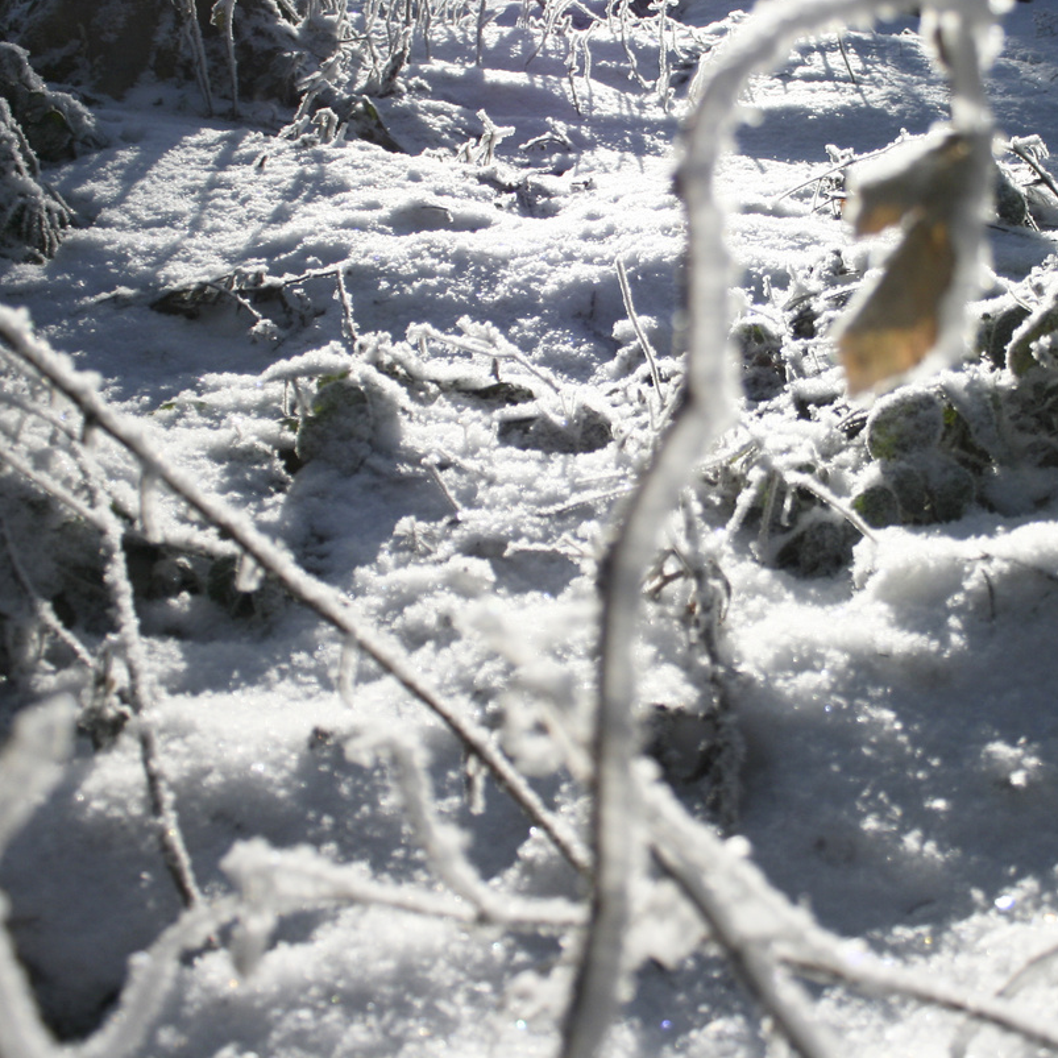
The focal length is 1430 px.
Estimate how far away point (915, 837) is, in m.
0.914
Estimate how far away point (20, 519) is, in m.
0.981
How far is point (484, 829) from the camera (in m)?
0.923
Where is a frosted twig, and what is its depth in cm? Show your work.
Location: (148, 720)
Edge pixels: (106, 510), (186, 907)
Apparent size = √((186 - 106)² + (907 - 510)²) = 405 px
True size ≈ 24.0 cm
Depth = focal length × true size / apparent size = 1430 × 24.0 / 405 = 84.7 cm
